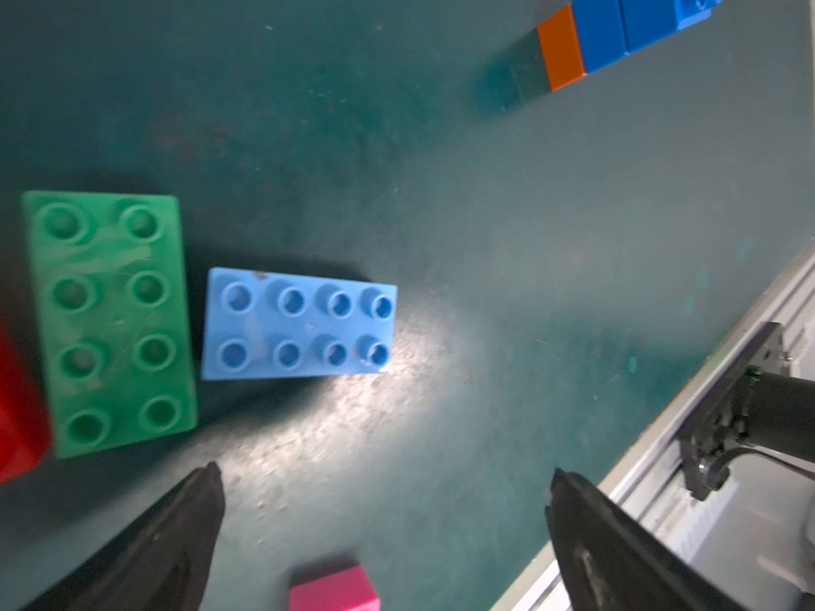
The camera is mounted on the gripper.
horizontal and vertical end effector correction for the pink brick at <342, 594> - left 1.8cm and down 6.7cm
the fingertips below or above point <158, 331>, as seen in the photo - below
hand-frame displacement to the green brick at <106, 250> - left 7.1cm, up 5.9cm and forward 2.1cm
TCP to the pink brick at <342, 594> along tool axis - 0.8cm
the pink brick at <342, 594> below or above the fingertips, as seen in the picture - below
